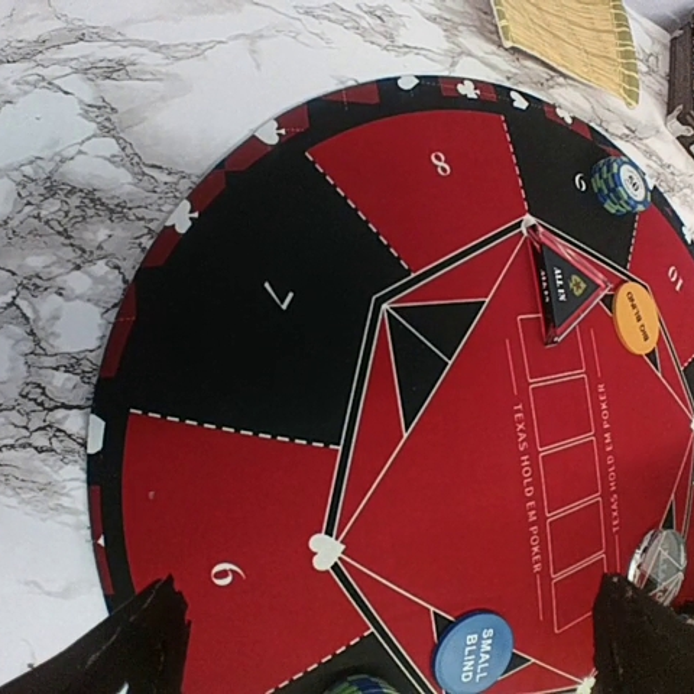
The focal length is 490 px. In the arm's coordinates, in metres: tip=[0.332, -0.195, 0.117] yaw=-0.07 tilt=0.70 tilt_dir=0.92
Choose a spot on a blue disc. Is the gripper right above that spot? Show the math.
Blue disc: pixel (472, 657)
Where the gripper would land: (278, 520)
Error right in the picture ≈ 0.093 m
Error up in the picture ≈ -0.083 m
Picture right, in the arm's axes = (cos(yaw), sin(yaw)) = (cos(-0.07), sin(-0.07)) = (0.998, -0.070)
Picture up, in the arm's axes = (-sin(yaw), cos(yaw)) = (0.070, 0.998)
Move = error right * picture right + error up * picture up = 0.093 * (0.998, -0.070) + (-0.083) * (0.070, 0.998) = (0.087, -0.089) m
Goal = tip + move = (0.332, -0.195) + (0.087, -0.089) = (0.419, -0.284) m
Distance to move = sqrt(0.087^2 + (-0.089)^2) = 0.124 m
Lined up (within 0.02 m)? 0.124 >= 0.02, so no
